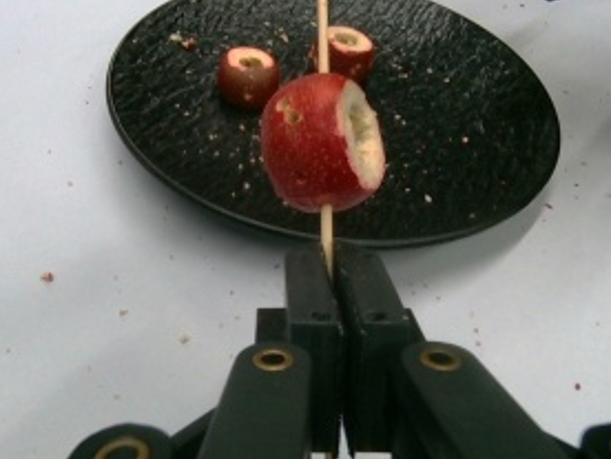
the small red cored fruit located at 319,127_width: 21 millimetres
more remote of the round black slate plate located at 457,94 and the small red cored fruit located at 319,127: the round black slate plate
